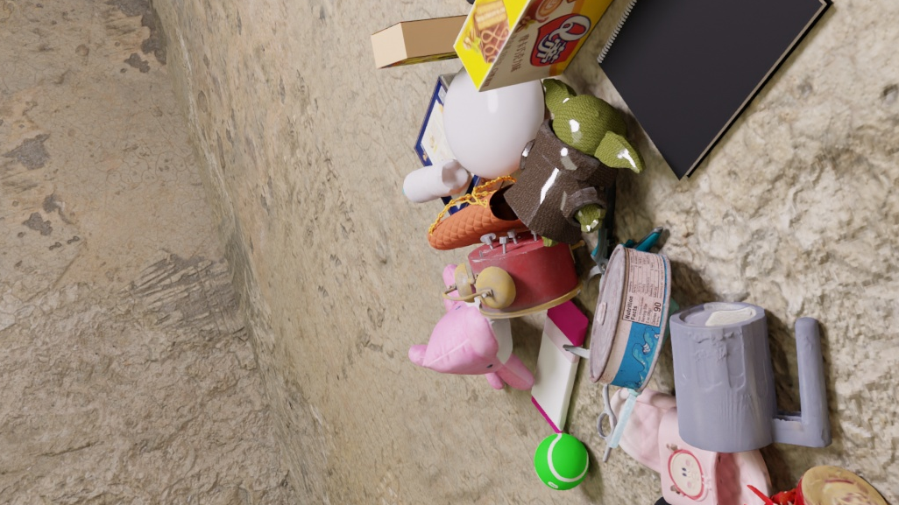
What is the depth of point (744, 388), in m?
0.621
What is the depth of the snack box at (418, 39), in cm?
93.4
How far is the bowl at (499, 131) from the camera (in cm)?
91.4
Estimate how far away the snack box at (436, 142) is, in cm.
103.2
